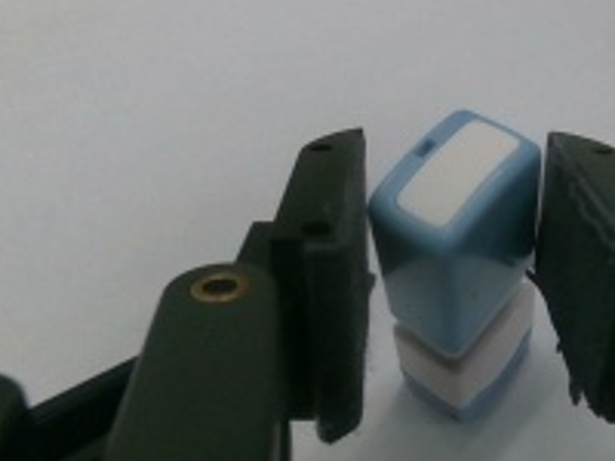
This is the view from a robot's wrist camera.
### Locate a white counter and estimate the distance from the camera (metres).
column 66, row 115, 0.191 metres

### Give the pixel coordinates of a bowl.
No bowl in view.

